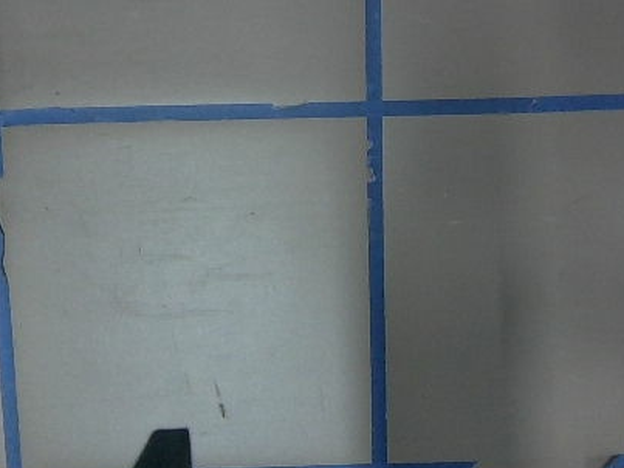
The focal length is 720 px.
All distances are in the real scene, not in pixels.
Q1. how far apart point (268, 6) and point (58, 357)
Tell me briefly.
A1. ~0.262 metres

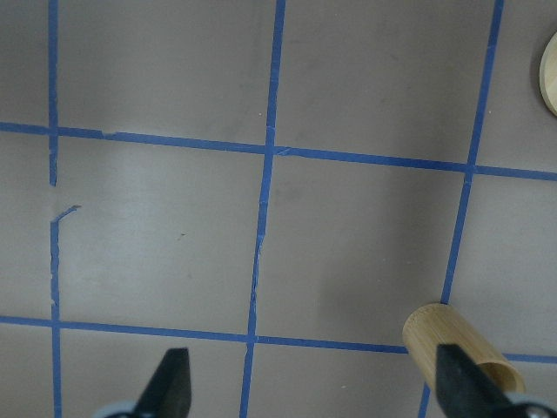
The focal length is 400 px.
Q2. how far apart point (285, 22) and the cylinder at (439, 329)
Tell me briefly.
A2. ~0.380 metres

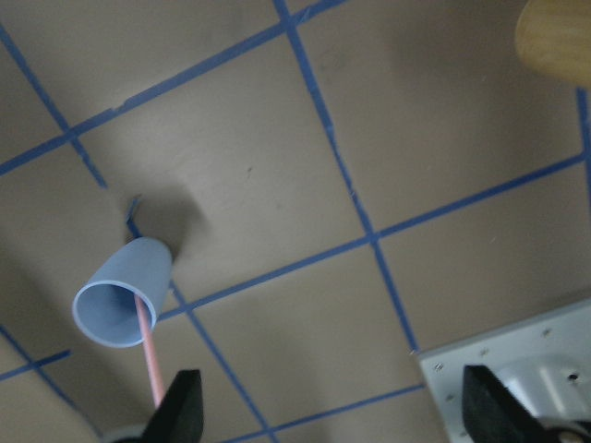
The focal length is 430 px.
Q3. how far apart the cup at (124, 299) and point (415, 399)
Tell me briefly.
A3. ~0.393 metres

